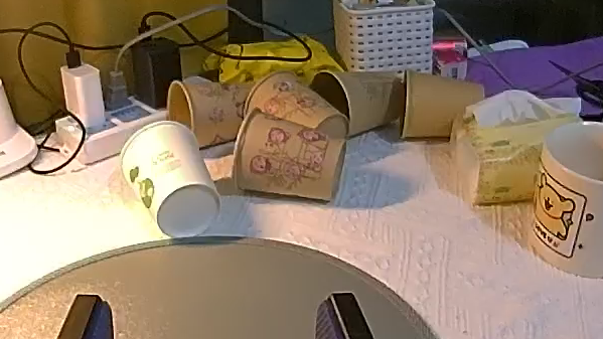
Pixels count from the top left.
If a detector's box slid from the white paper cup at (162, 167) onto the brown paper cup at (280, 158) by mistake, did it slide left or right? Right
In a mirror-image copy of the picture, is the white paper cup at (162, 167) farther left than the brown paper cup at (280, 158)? No
